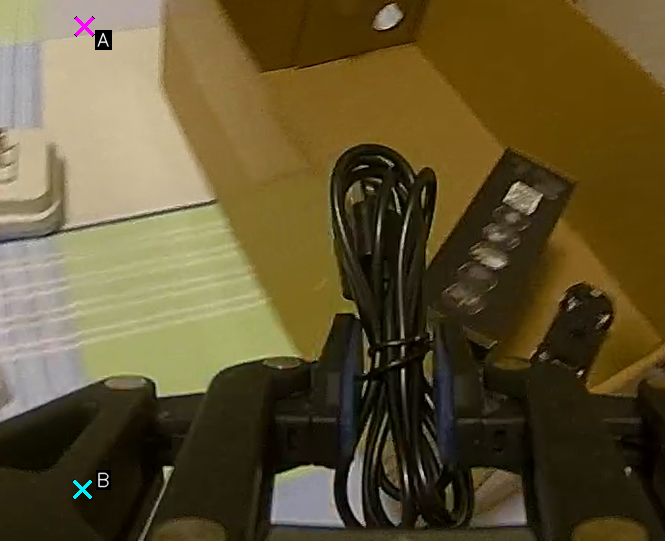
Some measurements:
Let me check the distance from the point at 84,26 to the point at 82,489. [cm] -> approx. 49.5cm
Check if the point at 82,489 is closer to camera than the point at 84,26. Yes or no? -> yes
